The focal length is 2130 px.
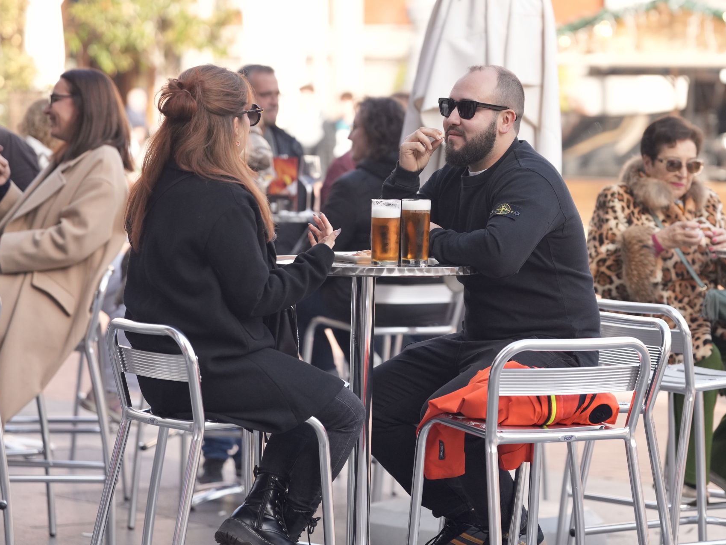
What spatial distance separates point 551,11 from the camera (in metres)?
8.21

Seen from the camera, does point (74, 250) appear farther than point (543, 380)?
Yes

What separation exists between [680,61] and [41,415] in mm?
22544

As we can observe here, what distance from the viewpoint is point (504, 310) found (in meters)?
6.20

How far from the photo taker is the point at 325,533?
214 inches

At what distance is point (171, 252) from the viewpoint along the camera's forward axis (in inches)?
211

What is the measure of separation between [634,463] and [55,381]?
9.12m

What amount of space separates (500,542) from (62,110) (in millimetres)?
3996

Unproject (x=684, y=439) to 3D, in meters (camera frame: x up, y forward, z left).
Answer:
(-0.52, 6.72, -1.01)

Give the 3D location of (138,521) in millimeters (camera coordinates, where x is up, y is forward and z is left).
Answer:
(-980, 8407, 887)

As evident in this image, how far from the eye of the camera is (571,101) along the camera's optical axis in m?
33.8

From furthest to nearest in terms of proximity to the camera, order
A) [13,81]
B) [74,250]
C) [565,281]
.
[13,81], [74,250], [565,281]

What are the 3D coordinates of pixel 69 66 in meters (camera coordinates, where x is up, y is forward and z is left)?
(3.50, 36.26, 4.99)

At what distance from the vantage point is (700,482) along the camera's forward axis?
7.21 m

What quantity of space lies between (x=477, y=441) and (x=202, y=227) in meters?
1.15

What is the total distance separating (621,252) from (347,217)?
1286mm

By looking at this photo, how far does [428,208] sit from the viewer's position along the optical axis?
19.0ft

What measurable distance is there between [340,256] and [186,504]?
4.01 ft

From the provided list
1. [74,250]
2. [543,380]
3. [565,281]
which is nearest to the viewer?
[543,380]

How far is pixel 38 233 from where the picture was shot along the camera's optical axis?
26.2ft

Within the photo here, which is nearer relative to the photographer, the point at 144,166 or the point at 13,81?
the point at 144,166

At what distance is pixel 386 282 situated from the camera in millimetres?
9328
